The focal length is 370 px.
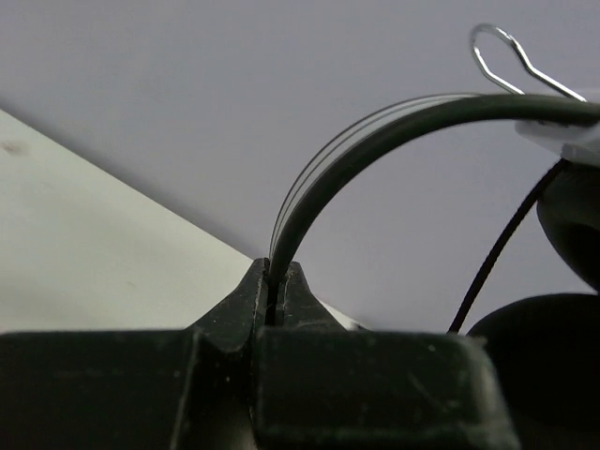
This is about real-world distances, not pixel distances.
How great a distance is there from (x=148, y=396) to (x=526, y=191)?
63.8cm

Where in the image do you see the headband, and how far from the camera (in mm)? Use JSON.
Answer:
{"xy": [375, 142], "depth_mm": 106}

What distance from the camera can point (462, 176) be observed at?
546 millimetres

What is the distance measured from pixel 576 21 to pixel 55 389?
0.554m

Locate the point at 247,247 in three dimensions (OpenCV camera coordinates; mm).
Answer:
(-87, 36, 714)

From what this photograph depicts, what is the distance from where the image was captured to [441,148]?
1.709 feet

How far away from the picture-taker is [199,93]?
513 millimetres

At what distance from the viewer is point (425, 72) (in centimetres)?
45.5

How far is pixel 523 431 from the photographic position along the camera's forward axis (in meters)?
0.142

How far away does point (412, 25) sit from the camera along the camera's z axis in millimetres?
423

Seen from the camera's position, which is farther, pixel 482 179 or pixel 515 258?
pixel 515 258

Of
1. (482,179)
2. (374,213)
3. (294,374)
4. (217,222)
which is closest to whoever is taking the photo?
(294,374)

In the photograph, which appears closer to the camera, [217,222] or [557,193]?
[557,193]

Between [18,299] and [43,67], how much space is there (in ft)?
1.063

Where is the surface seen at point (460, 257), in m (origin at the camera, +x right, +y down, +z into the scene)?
(0.301, 0.052, 0.657)

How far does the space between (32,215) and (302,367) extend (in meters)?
0.610

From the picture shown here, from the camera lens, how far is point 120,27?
0.466 m

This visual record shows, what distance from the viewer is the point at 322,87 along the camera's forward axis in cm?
48.5
